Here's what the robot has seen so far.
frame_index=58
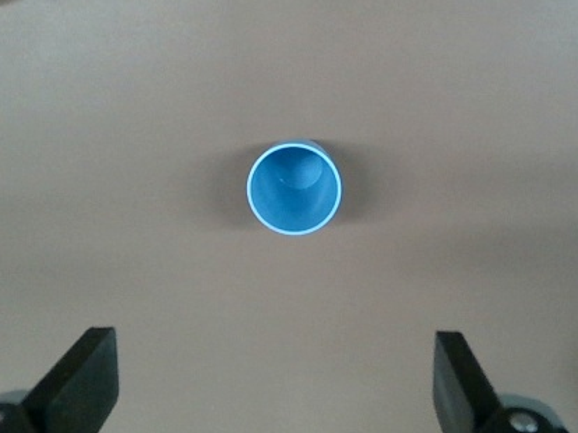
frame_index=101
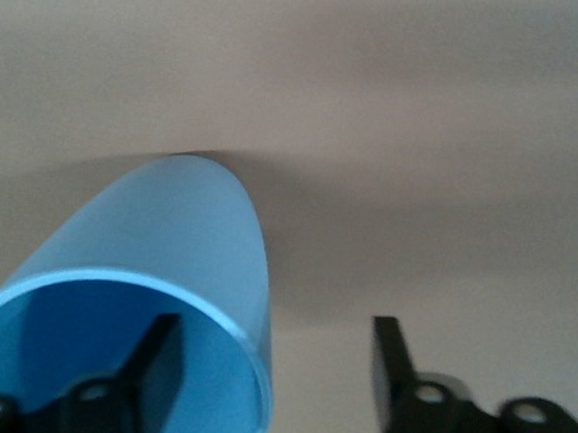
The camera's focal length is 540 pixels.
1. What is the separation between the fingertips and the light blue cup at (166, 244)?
5.2 centimetres.
